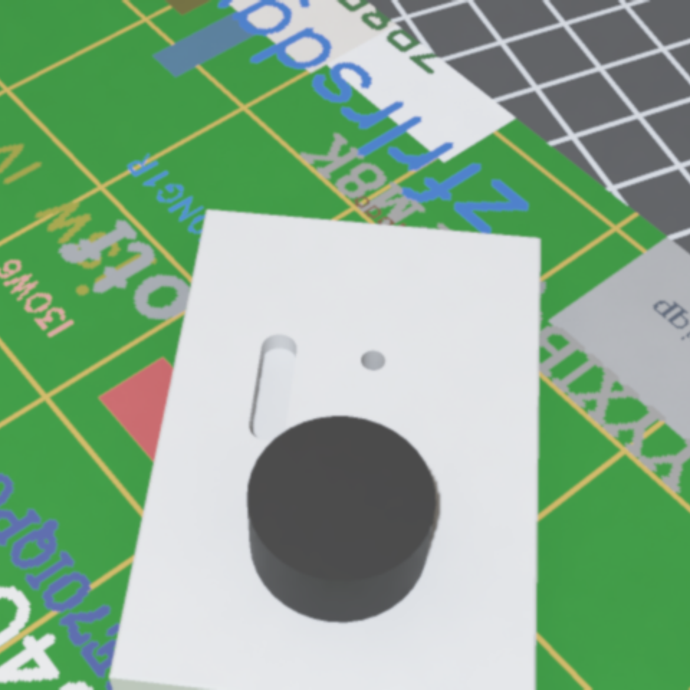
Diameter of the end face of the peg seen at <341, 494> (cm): 4 centimetres
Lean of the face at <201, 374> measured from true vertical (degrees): 90 degrees
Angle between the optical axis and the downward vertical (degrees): 36 degrees
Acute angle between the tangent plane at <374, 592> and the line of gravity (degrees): 0 degrees
